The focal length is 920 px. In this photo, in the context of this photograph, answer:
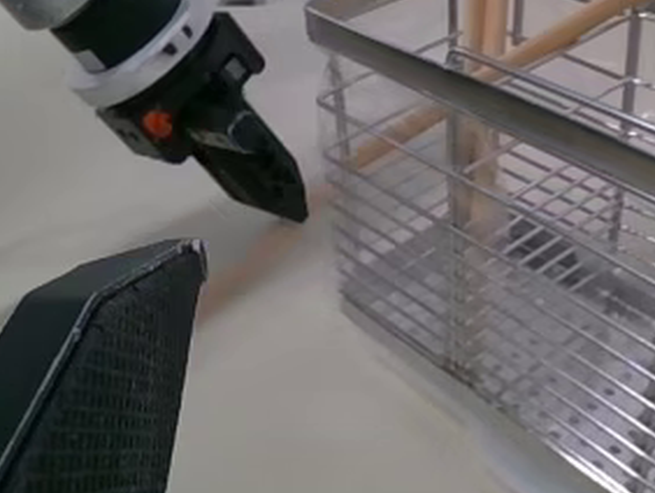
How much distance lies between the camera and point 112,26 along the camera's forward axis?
12.96 inches

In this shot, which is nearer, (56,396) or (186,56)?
(56,396)

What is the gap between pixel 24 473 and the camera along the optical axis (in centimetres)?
6.3

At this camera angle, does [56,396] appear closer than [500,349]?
Yes

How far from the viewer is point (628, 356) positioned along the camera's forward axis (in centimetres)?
23.7

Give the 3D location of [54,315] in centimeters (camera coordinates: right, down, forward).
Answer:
(-2.2, 0.6, 7.6)

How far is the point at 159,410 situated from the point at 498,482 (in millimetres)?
223

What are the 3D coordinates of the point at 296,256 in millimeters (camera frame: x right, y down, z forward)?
(-13, 4, 392)

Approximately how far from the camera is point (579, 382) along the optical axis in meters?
0.262

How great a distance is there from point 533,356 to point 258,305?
0.128m

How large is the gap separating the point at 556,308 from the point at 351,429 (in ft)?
0.291

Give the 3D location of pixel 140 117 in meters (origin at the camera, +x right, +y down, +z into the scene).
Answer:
(-0.071, -0.049, 0.355)

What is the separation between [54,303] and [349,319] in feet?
0.923

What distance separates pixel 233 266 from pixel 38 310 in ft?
1.024

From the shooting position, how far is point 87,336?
7.3cm

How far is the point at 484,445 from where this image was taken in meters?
0.304

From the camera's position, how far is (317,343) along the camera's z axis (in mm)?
349

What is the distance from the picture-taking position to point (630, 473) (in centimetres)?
25.8

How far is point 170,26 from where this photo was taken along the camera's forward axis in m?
0.335
